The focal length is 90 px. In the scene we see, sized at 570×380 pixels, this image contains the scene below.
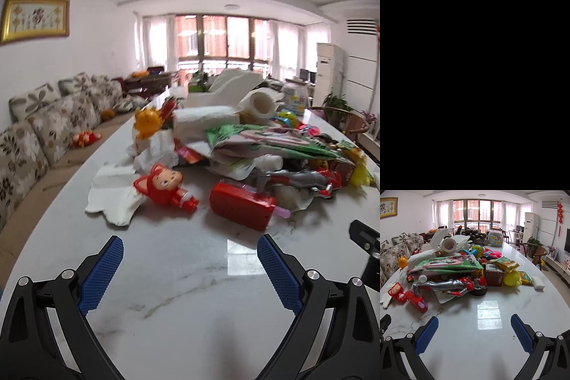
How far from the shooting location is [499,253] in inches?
16.25

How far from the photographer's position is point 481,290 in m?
0.219

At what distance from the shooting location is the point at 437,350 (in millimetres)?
120

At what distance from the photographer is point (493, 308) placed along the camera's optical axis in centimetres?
19.7

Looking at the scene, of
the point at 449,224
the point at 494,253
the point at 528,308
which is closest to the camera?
the point at 528,308

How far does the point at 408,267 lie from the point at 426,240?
287.4 cm

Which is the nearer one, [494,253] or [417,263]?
[417,263]

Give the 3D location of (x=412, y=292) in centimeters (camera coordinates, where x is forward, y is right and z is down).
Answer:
(18.0, -15.4, 1.5)

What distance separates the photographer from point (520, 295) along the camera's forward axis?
0.229 metres

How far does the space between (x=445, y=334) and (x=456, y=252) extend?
0.272 m

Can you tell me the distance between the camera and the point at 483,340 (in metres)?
0.139

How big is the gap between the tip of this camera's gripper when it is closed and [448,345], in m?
0.079

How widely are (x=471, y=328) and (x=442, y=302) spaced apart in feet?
0.268

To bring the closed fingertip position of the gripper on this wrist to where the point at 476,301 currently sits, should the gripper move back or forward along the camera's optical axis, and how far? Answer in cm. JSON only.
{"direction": "forward", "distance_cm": 8.7}

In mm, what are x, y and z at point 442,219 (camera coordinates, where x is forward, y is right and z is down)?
(3290, -1535, -3209)

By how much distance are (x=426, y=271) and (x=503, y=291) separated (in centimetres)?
20.6

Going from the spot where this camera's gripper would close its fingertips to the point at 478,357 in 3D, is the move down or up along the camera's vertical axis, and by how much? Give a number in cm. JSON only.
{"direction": "down", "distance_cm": 7.4}

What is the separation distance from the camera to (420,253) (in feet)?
0.904

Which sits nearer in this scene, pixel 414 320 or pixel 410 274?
pixel 414 320

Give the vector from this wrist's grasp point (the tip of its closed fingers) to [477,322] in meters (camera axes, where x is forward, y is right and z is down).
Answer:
(0.044, 0.004, 0.029)

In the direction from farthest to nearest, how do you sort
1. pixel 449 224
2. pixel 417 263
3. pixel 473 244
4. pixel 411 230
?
pixel 449 224, pixel 411 230, pixel 473 244, pixel 417 263

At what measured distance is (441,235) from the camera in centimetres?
28.0

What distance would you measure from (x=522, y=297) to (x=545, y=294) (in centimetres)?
10.8

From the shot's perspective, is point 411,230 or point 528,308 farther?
point 411,230

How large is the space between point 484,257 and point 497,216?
15.830ft

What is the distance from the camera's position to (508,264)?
226 mm

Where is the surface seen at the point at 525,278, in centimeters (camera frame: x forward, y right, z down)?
(27.1, 17.0, -2.5)
